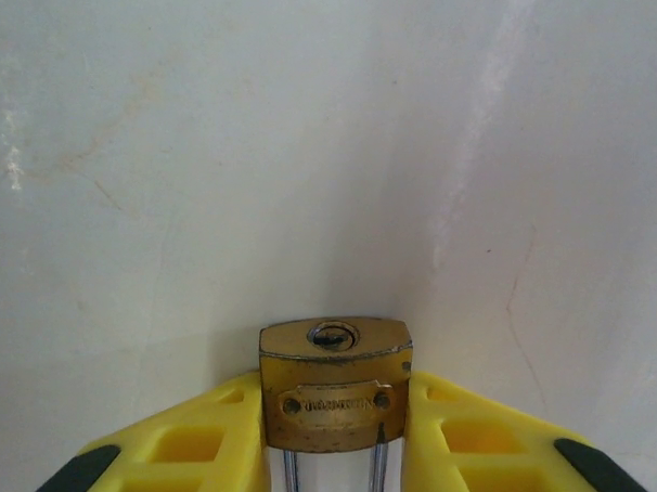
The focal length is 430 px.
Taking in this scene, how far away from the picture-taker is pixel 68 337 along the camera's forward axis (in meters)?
0.08

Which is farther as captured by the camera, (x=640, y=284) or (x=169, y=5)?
(x=640, y=284)

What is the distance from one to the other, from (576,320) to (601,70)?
2.15 inches

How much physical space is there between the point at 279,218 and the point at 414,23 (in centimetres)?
3.9

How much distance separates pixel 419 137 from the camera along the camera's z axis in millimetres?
74

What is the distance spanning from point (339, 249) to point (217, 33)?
0.04 metres

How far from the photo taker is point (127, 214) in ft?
0.24

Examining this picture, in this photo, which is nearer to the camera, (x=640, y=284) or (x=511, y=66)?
(x=511, y=66)

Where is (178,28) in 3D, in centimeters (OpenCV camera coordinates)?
(-2.2, -3.2, 6.2)

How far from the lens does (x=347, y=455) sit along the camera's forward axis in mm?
109

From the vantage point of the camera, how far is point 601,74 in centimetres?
7.3

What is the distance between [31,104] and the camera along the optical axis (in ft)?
0.21

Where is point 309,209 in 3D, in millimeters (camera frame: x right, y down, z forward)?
(-3, -7, 78)

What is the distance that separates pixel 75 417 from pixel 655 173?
5.14 inches

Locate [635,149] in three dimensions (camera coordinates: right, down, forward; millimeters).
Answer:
(59, -19, 80)

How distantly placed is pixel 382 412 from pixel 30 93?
8.0 cm

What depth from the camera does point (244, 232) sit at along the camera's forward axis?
0.08 meters

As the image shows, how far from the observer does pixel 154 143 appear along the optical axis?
0.07 m

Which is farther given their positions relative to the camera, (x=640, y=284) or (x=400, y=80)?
(x=640, y=284)

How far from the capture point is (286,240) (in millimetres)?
80

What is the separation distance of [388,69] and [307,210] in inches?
1.08
